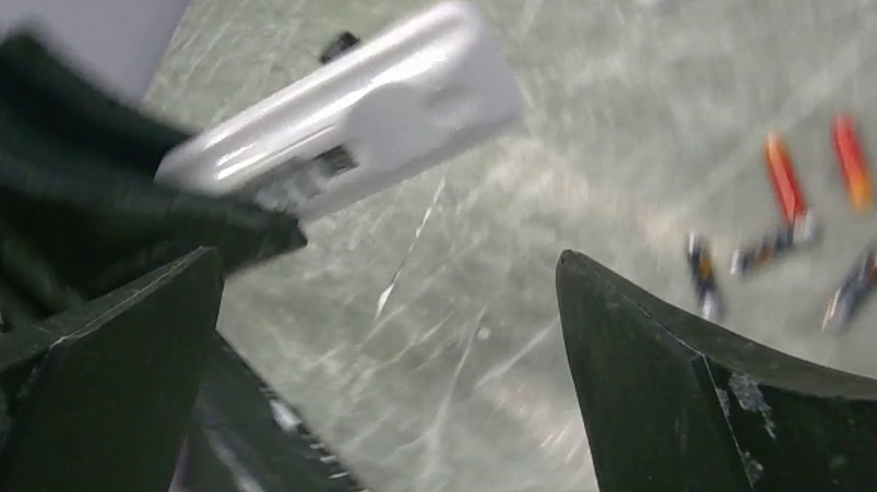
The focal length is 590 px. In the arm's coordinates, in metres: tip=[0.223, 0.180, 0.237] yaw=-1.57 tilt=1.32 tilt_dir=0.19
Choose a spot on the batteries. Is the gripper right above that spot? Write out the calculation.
Batteries: at (763, 248)
Spot straight below the gripper: (654, 353)
Gap right in the picture ≈ 0.061 m
Gap up in the picture ≈ 0.048 m
Picture right, in the arm's axes = (cos(yaw), sin(yaw)) = (cos(-1.57), sin(-1.57)) = (0.001, -1.000)
Picture up, in the arm's axes = (-sin(yaw), cos(yaw)) = (1.000, 0.001)
Move = gap right × picture right + gap up × picture up = 0.061 × (0.001, -1.000) + 0.048 × (1.000, 0.001) = (0.048, -0.061) m
New position = tip + move = (0.223, 0.180) + (0.048, -0.061) = (0.271, 0.119) m
Length of the move = √(0.048² + (-0.061)²) = 0.078 m
Lined up (within 0.02 m)? 0.078 ≥ 0.02, so no
